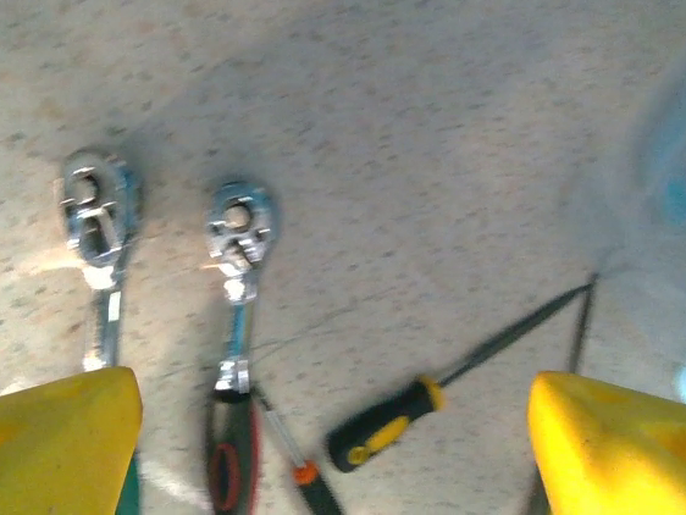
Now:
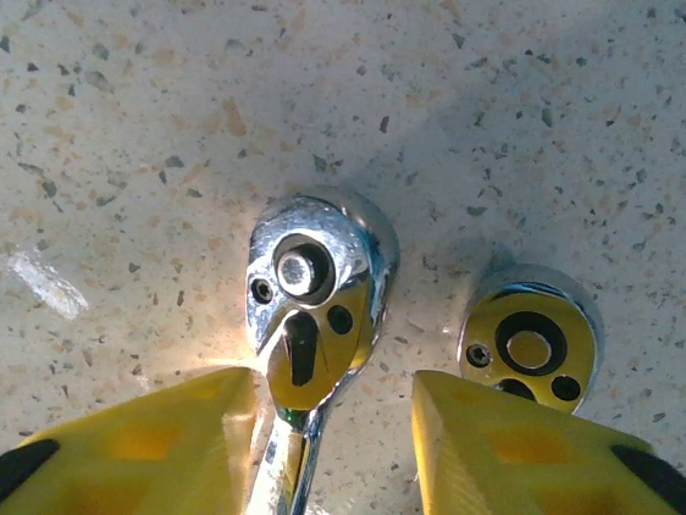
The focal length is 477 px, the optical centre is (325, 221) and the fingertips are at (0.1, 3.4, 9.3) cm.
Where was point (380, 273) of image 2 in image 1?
[132, 188]
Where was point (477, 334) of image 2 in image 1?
[213, 219]
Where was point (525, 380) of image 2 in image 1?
[241, 235]
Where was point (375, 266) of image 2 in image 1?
[128, 184]
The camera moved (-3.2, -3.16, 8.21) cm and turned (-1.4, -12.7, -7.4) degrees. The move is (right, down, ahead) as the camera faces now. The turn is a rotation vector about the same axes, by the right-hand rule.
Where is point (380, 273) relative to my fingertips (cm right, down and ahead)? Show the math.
Same point in image 1: (132, 188)
Lens distortion: small
Without the rotation = (132, 188) rotated by (1.4, 12.7, 7.4) degrees = (252, 162)
Parallax in x = 252 - 380 = -128 px
Pixels from centre = 252 - 325 = -73 px
Depth = (focal length * move right - pixels from centre * move ahead) / parallax = (477 * (-3.2) - (-73) * 8.21) / (-128) = (-1526.4 - (-599.33)) / (-128) = -927.07 / (-128) = 7.2 cm
Right of the camera = (x - centre x) * depth / focal length = (380 - 325) * 7.2 / 477 = 0.8 cm
Down from the camera = (y - centre y) * depth / focal length = (273 - 221) * 7.2 / 477 = 0.8 cm
Offset = (right, down, depth) - fingertips = (0.8, 0.8, 7.2) - (0.1, 3.4, 9.3) = (0.7, -2.6, -2.1) cm
Would closing now pinch that exact spot? no
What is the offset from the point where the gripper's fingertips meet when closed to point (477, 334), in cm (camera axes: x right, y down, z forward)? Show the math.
Same point in image 1: (213, 219)
Lens distortion: small
Without the rotation = (213, 219) rotated by (1.4, 12.7, 7.4) degrees = (322, 200)
Parallax in x = 322 - 477 = -155 px
Pixels from centre = 322 - 325 = -3 px
Depth = (focal length * move right - pixels from centre * move ahead) / parallax = (477 * (-3.2) - (-3) * 8.21) / (-155) = (-1526.4 - (-24.63)) / (-155) = -1501.77 / (-155) = 9.7 cm
Right of the camera = (x - centre x) * depth / focal length = (477 - 325) * 9.7 / 477 = 3.1 cm
Down from the camera = (y - centre y) * depth / focal length = (334 - 221) * 9.7 / 477 = 2.3 cm
Offset = (right, down, depth) - fingertips = (3.1, 2.3, 9.7) - (0.1, 3.4, 9.3) = (3.0, -1.1, 0.4) cm
Would closing now pinch that exact spot? maybe
